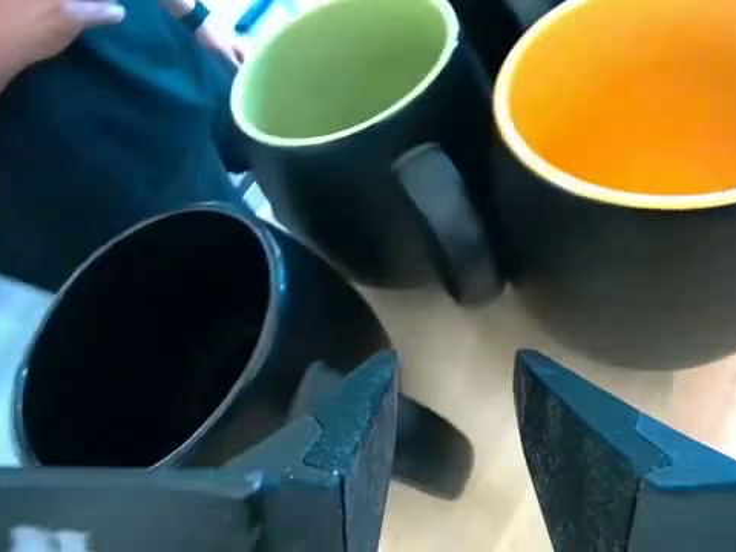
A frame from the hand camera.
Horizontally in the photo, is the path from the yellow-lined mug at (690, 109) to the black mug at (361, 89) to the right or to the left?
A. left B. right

A

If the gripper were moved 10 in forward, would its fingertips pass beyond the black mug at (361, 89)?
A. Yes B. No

A

